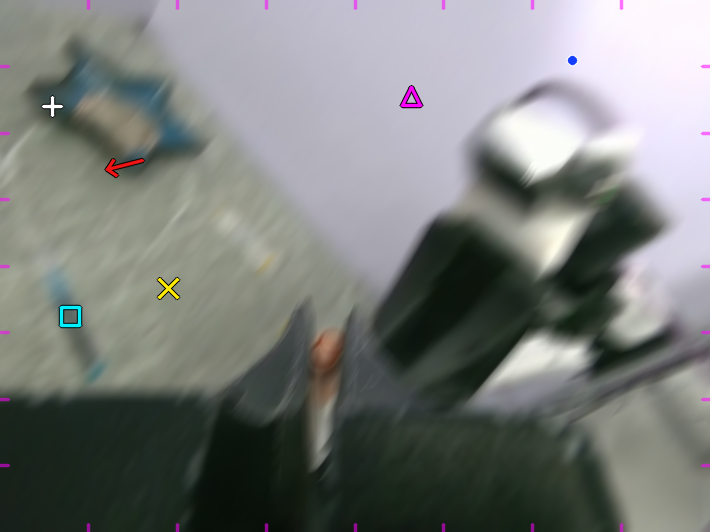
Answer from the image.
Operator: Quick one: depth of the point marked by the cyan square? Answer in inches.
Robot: 16.0
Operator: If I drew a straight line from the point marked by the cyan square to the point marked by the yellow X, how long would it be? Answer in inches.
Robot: 4.4
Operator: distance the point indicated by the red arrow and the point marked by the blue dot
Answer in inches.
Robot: 24.7
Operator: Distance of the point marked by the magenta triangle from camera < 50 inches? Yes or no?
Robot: yes
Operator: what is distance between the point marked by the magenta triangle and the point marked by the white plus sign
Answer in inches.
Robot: 19.0
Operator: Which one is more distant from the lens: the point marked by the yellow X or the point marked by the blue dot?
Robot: point marked by the blue dot
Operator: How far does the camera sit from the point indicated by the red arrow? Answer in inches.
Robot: 21.4
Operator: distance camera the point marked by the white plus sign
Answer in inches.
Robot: 19.8
